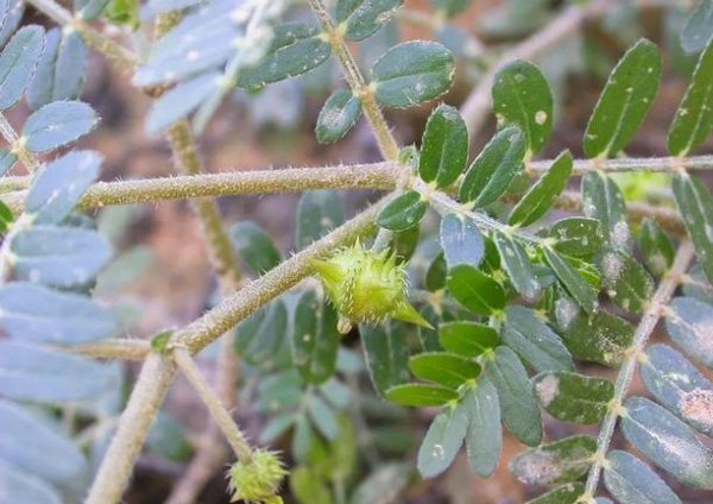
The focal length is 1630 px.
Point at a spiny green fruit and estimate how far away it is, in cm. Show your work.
Location: (366, 287)
Edges: (314, 259), (430, 326)
Size in the image = √((430 - 314)² + (326 - 259)²) = 134 px
True size ≈ 1.1 cm
Distance = focal length × true size / size in the image = 1630 × 1.1 / 134 = 13.4 cm
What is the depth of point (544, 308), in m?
0.139
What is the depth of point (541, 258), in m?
0.134
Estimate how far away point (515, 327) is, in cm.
13.8
